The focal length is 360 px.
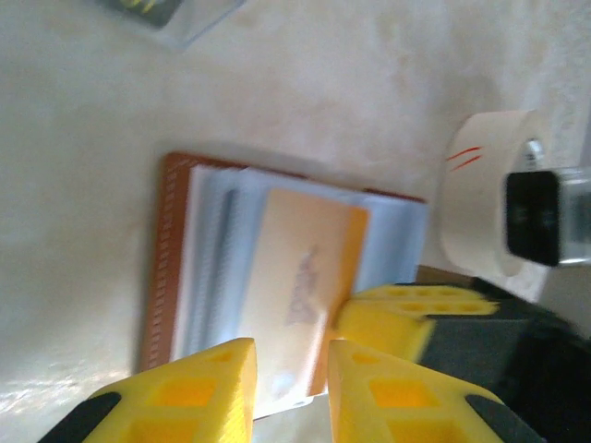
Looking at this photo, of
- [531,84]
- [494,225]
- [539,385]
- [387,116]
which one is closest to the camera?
[539,385]

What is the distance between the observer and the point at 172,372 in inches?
2.82

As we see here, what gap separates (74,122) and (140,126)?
17 millimetres

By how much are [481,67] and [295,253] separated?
0.713 feet

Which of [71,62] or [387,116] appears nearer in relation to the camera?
[71,62]

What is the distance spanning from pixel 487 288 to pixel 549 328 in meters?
0.050

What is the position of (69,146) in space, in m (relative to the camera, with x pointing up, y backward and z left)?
(0.020, -0.094, 0.057)

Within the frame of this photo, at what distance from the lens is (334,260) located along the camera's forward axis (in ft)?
0.501

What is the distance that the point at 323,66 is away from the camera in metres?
0.152

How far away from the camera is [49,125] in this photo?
9.0cm

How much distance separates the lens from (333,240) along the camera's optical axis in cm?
15.0

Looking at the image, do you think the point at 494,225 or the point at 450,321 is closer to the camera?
the point at 450,321

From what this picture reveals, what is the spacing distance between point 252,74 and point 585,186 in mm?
133

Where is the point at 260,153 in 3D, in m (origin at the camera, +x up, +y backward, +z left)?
(0.027, -0.136, 0.011)

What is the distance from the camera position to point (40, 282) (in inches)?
3.71

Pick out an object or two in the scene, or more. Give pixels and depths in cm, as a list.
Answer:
- yellow-gold credit card (305, 268): 14.3 cm
- tape roll (481, 204): 22.2 cm

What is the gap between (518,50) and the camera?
30.1 cm

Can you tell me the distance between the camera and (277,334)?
14.0cm
